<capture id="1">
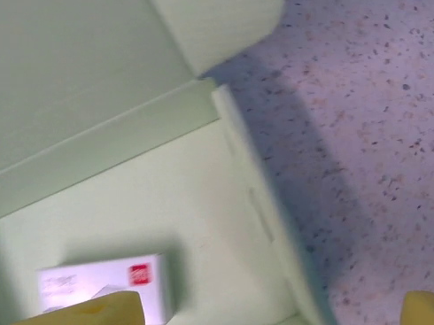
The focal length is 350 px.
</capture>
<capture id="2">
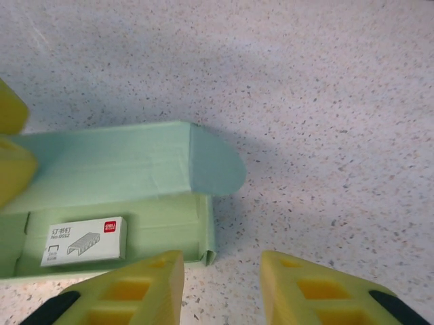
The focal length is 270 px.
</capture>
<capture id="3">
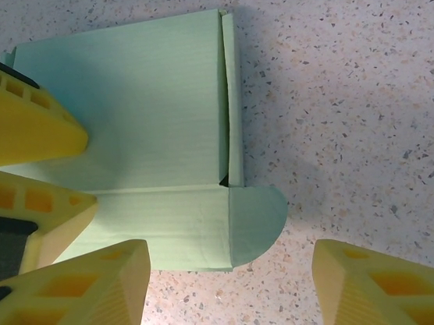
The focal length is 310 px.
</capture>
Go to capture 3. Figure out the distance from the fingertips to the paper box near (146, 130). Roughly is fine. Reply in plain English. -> 92 mm.
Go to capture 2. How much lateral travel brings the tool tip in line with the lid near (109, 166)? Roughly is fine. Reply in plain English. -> Close to 44 mm left.
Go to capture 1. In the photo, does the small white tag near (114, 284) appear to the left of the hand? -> yes
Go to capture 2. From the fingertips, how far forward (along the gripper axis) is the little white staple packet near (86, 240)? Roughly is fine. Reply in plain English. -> It's 80 mm.
